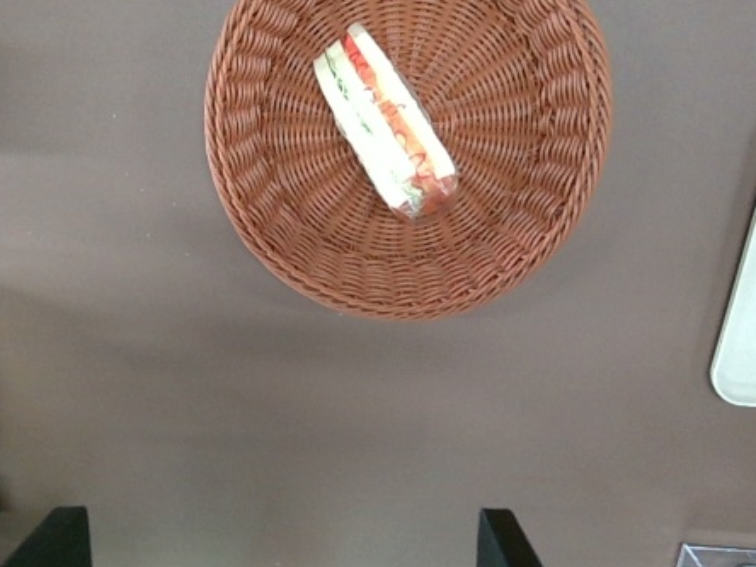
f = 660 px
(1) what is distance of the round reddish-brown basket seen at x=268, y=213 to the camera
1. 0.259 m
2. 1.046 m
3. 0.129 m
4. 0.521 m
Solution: 4
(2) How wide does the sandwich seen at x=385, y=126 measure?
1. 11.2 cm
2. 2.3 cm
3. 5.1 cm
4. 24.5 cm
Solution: 3
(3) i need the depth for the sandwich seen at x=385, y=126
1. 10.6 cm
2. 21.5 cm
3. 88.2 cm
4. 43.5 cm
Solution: 4
